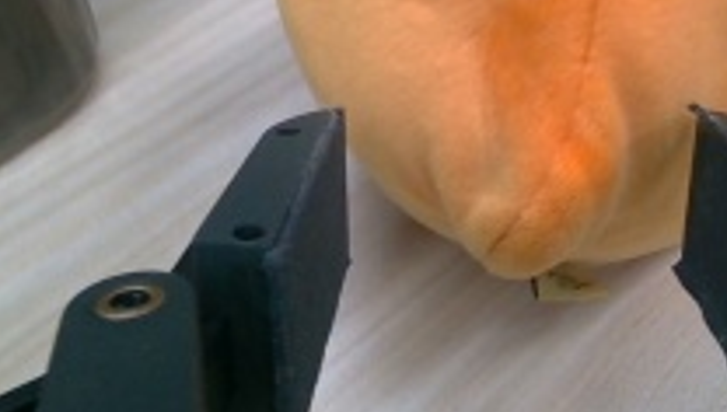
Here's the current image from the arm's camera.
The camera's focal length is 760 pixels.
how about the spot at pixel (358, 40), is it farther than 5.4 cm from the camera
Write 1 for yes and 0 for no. 1
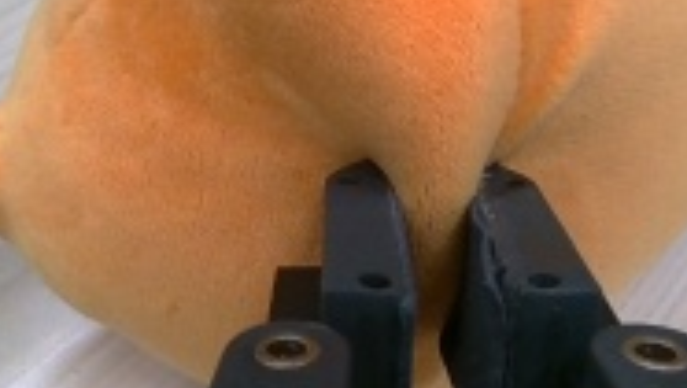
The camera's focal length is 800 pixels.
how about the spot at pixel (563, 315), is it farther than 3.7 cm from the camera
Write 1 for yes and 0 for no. 1
